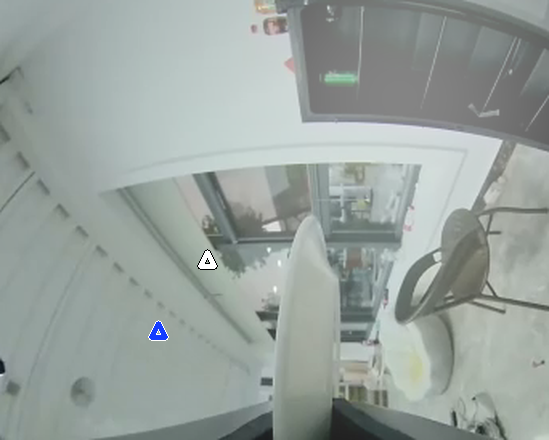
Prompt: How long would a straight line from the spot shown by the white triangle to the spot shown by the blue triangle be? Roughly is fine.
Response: Between the spot shown by the white triangle and the spot shown by the blue triangle, the distance is 1.0 metres.

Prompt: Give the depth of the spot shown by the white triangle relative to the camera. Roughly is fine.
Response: The spot shown by the white triangle has a depth from the camera of 2.4 metres.

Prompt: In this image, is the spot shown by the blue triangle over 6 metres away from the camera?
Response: No

